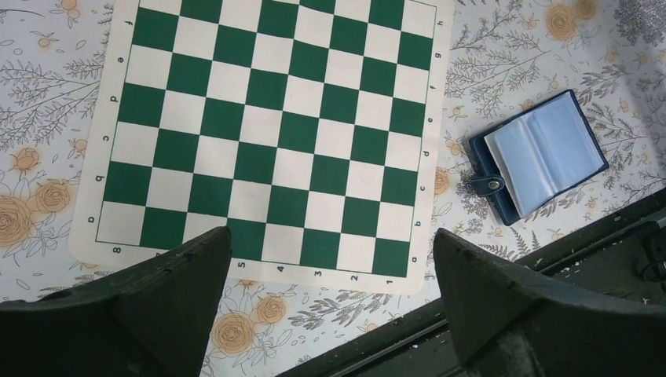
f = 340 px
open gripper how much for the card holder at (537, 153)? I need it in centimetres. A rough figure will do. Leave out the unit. 10
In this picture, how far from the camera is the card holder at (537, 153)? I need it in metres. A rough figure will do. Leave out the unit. 0.37
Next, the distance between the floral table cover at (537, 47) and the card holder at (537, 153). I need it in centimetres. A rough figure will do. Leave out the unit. 13
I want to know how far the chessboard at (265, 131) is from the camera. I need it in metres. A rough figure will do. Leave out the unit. 0.33
